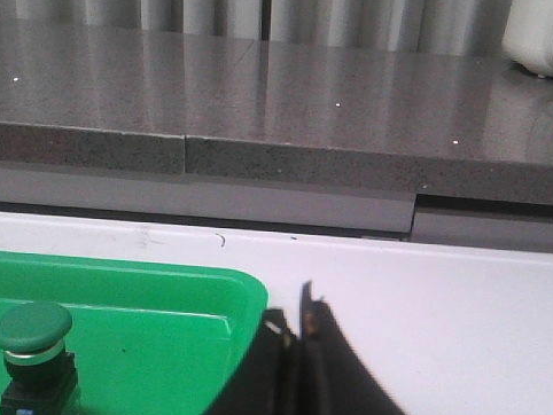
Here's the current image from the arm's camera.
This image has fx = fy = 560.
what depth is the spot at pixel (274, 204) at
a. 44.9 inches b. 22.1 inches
b
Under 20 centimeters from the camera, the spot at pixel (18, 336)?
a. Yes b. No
b
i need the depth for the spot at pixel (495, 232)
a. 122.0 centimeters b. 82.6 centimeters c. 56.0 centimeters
c
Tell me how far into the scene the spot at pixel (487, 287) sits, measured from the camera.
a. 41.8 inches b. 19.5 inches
b
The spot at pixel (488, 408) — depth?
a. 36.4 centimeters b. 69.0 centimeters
a
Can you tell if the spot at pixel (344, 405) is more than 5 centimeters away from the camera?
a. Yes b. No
a
